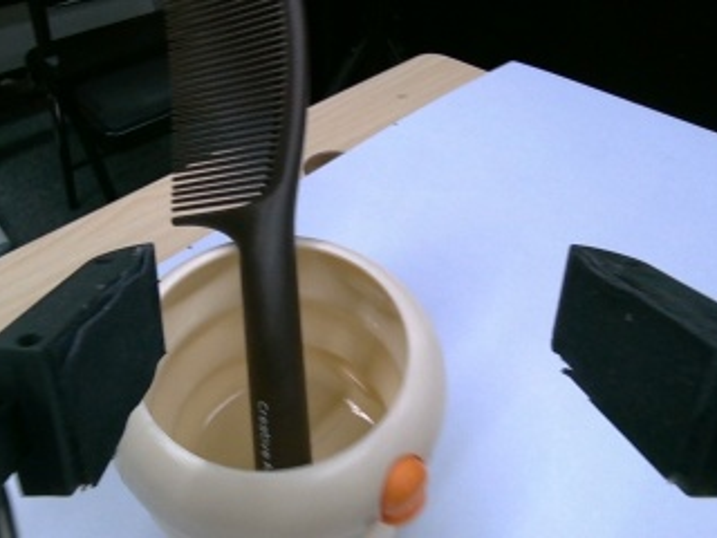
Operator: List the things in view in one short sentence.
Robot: There is a dark comb, a cream cup, a white sheet, a light wooden table, a dark chair and two black gripper jaws.
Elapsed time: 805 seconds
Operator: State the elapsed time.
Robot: The elapsed time is 805 seconds.
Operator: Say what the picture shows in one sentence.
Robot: The picture shows a dark comb standing in a cream cup on a white-covered table, seen between two black gripper jaws.
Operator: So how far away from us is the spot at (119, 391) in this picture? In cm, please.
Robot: 7.8cm
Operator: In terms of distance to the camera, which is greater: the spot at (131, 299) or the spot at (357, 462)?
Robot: the spot at (357, 462)
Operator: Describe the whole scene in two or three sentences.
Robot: A dark comb stands handle-down in a rounded cream cup with a small orange bump on its side. The cup sits on a white sheet covering part of a light wooden table, with two black gripper jaws on either side of the view. The background is dark, with what looks like a black folding chair at the upper left.
